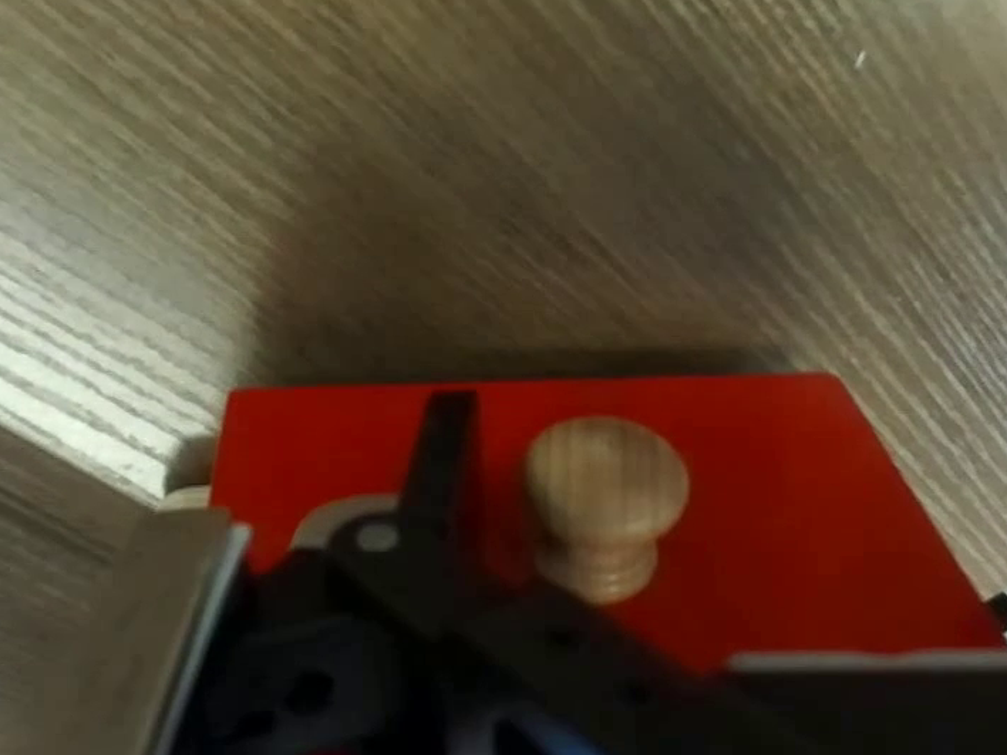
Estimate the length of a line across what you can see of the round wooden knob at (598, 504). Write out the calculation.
Actual size ≈ 2.4 cm
Edge pixels: (524, 468), (663, 536)
Size in the image = √((663 - 524)² + (536 - 468)²) = 155 px
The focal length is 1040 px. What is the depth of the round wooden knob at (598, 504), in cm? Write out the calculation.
Depth = focal length × actual size / size in the image = 1040 × 2.4 / 155 = 16.1 cm
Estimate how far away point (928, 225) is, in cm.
20.4
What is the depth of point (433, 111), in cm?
17.6
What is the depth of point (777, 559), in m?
0.163
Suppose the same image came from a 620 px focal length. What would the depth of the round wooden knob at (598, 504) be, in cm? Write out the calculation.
Depth = focal length × actual size / size in the image = 620 × 2.4 / 155 = 9.6 cm
